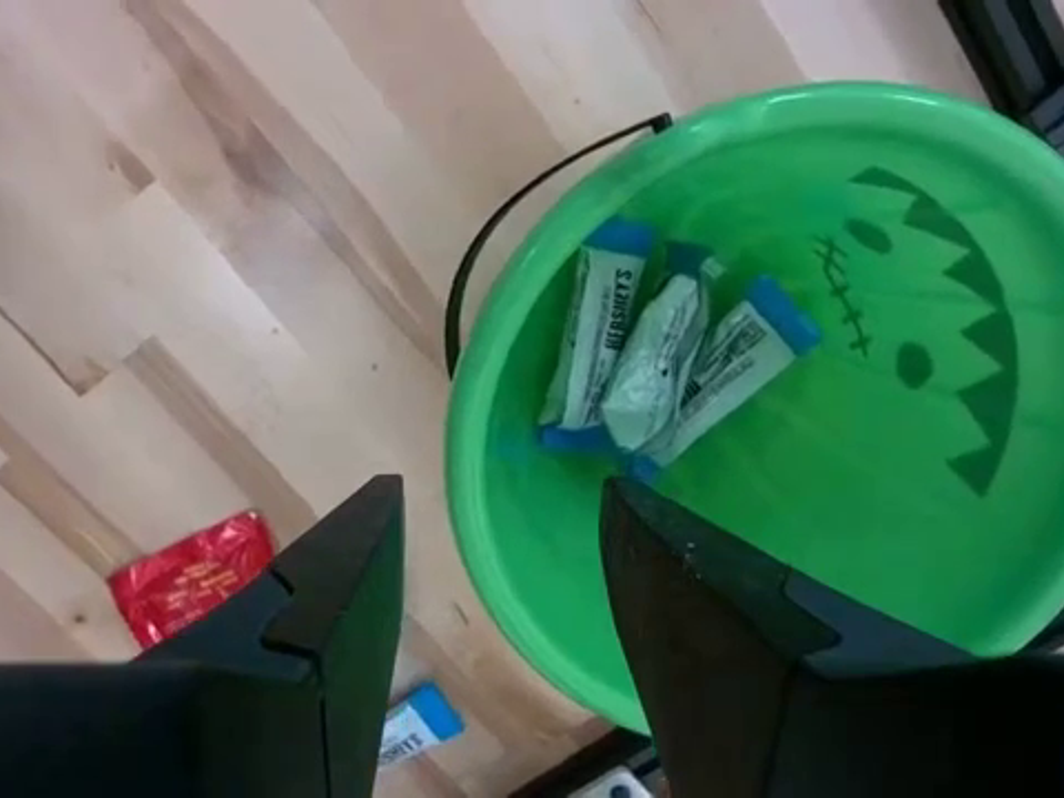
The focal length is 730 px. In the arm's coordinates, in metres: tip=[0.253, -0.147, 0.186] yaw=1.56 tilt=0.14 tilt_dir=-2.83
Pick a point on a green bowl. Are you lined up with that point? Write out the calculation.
Green bowl: pixel (812, 400)
Going straight down, the gripper lands at: (510, 414)
Gap right in the picture ≈ 0.117 m
Gap up in the picture ≈ -0.020 m
Picture right, in the arm's axes = (cos(yaw), sin(yaw)) = (cos(1.56), sin(1.56)) = (0.011, 1.000)
Picture up, in the arm's axes = (-sin(yaw), cos(yaw)) = (-1.000, 0.011)
Move = gap right × picture right + gap up × picture up = 0.117 × (0.011, 1.000) + (-0.020) × (-1.000, 0.011) = (0.021, 0.117) m
Goal = tip + move = (0.253, -0.147) + (0.021, 0.117) = (0.274, -0.030) m
Length of the move = √(0.021² + 0.117²) = 0.119 m
Lined up (within 0.02 m)? 0.119 ≥ 0.02, so no
